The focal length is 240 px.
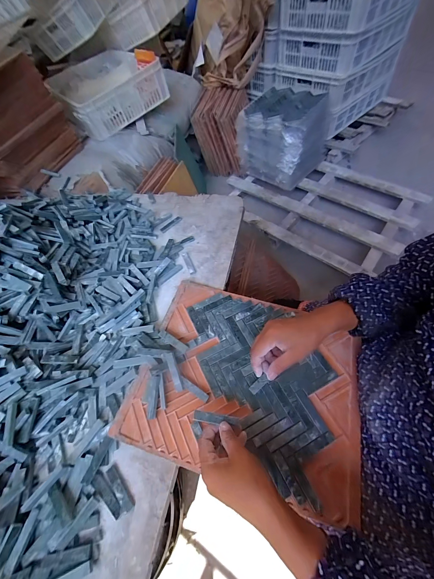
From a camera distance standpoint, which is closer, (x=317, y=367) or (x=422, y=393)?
(x=422, y=393)

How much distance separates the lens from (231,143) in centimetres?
153.5

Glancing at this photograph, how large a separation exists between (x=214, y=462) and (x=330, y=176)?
1405 mm

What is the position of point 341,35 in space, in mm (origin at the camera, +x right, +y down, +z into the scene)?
(532, -1080, 1038)

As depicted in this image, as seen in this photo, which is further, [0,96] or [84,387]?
[0,96]

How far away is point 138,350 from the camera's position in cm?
42.6

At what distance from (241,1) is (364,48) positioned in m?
0.67

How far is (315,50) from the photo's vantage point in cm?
116.7

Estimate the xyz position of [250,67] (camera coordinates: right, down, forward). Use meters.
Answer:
(0.218, -1.429, 1.566)

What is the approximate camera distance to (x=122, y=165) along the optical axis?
40.90 inches

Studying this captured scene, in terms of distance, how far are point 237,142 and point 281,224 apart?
0.52 m

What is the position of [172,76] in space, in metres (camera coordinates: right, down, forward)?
(-0.292, -1.406, 1.605)

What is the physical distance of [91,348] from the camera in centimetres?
46.5

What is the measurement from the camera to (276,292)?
0.88m

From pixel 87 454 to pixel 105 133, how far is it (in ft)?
4.01

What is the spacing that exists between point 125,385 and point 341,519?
1.195 feet

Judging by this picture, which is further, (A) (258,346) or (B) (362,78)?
(B) (362,78)

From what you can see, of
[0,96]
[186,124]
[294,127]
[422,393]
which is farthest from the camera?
[186,124]

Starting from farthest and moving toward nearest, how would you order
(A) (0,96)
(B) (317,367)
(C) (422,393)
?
(A) (0,96)
(B) (317,367)
(C) (422,393)

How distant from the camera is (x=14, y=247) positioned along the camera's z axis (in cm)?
50.3

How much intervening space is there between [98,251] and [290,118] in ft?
3.19

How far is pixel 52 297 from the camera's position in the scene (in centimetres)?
49.0

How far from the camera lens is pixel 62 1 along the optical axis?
3.822ft
